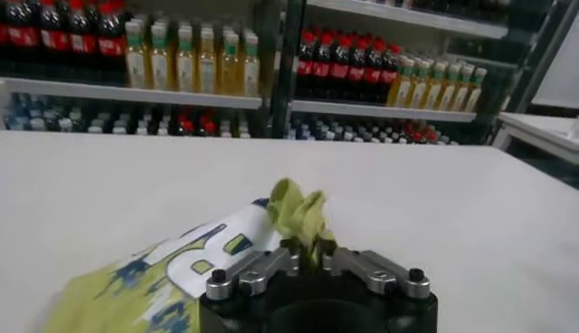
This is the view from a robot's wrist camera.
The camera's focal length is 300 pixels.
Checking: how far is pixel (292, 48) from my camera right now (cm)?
91.6 cm or so.
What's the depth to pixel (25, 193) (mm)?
Its depth is about 355 mm.
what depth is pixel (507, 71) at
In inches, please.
47.2 in from the camera.
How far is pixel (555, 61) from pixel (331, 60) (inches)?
About 77.5 in.
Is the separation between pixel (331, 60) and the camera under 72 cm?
No
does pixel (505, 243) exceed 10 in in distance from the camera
Yes
